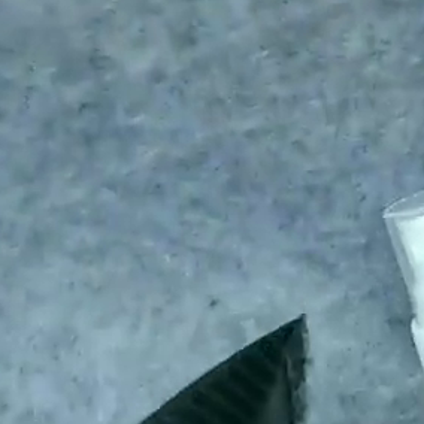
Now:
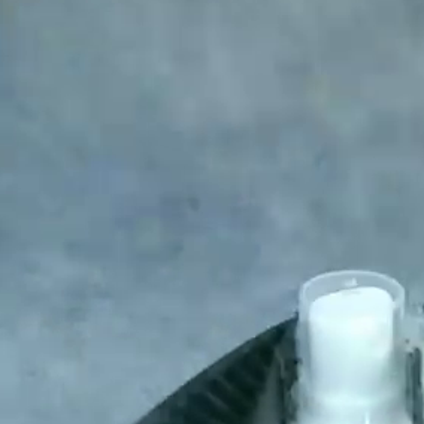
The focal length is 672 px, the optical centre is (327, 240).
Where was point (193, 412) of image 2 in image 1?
on the gripper
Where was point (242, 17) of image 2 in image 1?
out of view
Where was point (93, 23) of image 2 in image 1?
out of view
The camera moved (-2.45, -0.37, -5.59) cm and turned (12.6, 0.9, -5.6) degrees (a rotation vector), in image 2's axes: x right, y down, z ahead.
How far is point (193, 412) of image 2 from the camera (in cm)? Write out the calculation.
Match in image 1: it moves with the camera, so can't triangulate
Estimated depth ≈ 10.5 cm
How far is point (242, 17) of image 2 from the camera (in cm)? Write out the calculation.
Match in image 1: out of view, so can't triangulate
Estimated depth ≈ 19.7 cm
